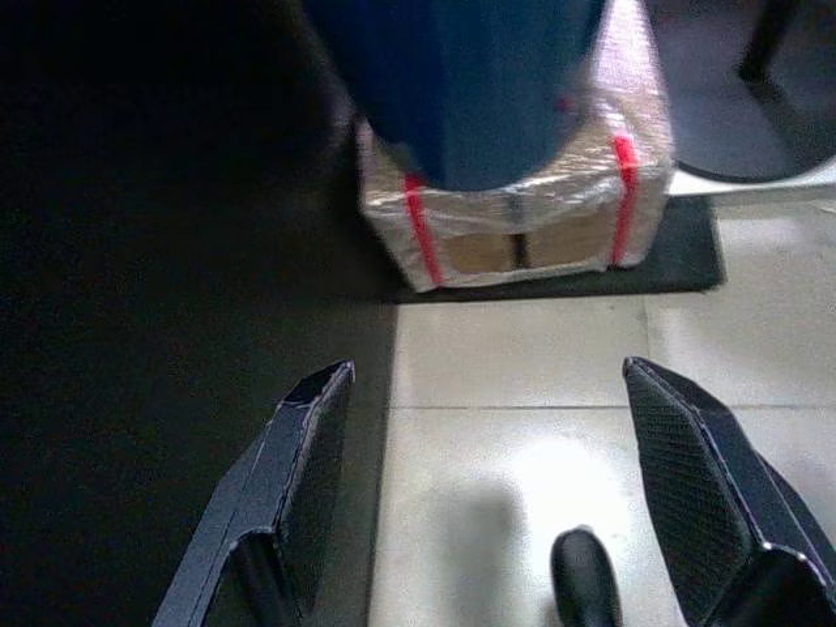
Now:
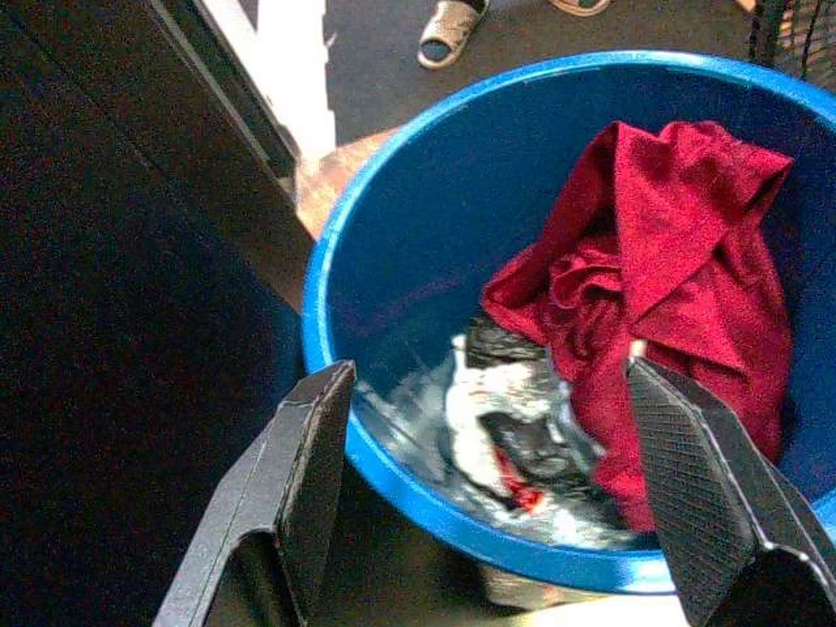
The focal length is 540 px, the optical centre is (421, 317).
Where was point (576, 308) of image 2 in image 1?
out of view
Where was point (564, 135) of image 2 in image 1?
out of view
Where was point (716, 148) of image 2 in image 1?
out of view
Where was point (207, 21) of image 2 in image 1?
out of view
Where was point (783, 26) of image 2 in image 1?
out of view
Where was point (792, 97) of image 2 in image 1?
out of view
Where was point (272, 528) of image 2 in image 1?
on the gripper
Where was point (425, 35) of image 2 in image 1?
out of view
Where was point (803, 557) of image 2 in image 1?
on the gripper
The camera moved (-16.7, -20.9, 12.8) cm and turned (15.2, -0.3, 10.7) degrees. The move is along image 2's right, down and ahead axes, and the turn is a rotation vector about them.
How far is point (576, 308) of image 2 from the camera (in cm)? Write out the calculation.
In image 1: out of view, so can't triangulate
Depth by eye ≈ 32.8 cm
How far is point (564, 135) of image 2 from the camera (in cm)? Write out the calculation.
In image 1: out of view, so can't triangulate
Depth by eye ≈ 37.8 cm
